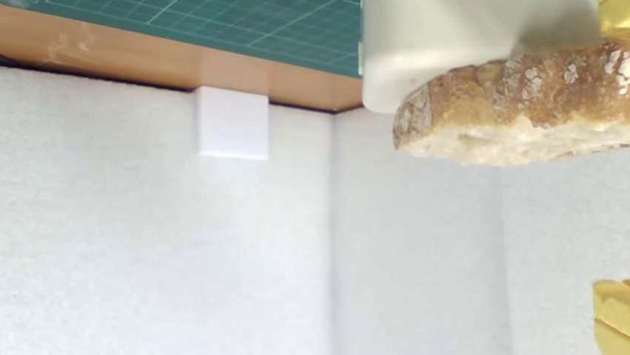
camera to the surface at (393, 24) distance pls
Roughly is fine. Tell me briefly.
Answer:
I'd estimate 24 cm.
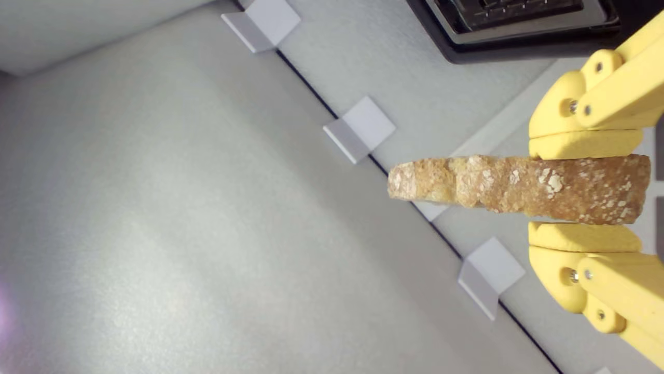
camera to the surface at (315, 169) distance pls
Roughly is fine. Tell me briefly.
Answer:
I'd estimate 56 cm.
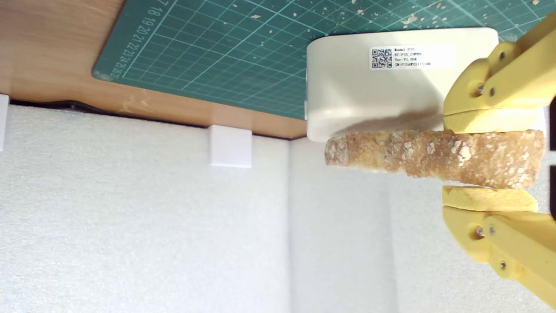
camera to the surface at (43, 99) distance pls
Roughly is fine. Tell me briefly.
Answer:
I'd estimate 40 cm.
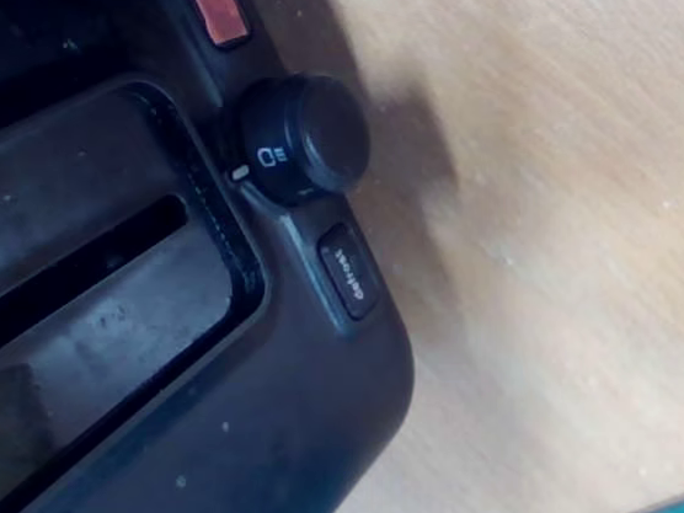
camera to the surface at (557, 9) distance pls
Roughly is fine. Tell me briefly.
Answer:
I'd estimate 27 cm.
